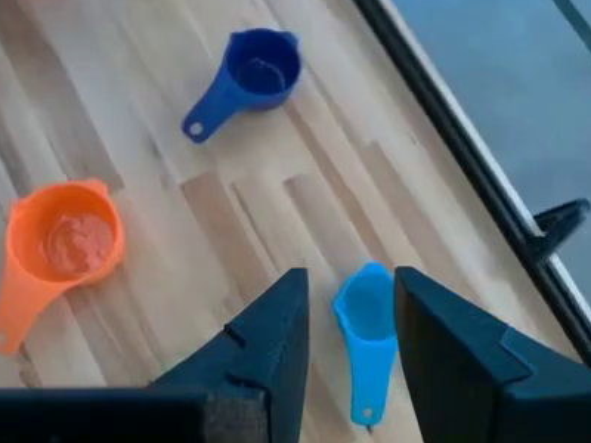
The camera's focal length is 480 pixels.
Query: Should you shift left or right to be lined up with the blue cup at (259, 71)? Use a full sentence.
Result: To bring the tool in line with the blue cup at (259, 71), nudge it left.
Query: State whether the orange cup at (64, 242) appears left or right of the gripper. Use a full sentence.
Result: To reach the orange cup at (64, 242), the hand has to go left.
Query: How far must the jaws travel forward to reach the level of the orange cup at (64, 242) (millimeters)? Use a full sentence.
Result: The approach depth from the fingertips to the orange cup at (64, 242) is about 297 millimeters.
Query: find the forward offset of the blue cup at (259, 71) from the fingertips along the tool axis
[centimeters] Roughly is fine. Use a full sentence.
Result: Looking down the gripper's axis, the fingertips are behind the blue cup at (259, 71) by 43 centimeters.
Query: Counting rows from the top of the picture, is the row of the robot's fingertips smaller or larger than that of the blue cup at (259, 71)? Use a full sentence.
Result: The row number is larger for the robot's fingertips.
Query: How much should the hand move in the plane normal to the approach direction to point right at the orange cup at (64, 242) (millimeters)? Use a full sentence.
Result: To center the orange cup at (64, 242) on the tool axis, the gripper moves 237 millimeters left and 127 millimeters down.
